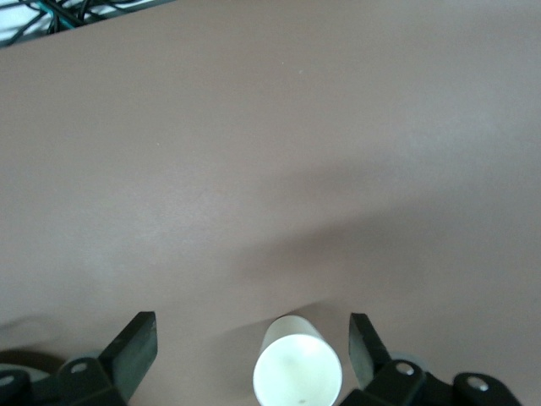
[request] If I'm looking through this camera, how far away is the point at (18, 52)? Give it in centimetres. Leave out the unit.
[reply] 35.0
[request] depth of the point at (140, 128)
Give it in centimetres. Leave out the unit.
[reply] 35.5
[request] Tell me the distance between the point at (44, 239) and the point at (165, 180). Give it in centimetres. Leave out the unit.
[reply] 14.6
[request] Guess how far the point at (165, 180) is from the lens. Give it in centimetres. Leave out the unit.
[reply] 35.6
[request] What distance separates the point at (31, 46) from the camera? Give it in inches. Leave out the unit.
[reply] 13.8
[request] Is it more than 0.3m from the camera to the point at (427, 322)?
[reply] yes
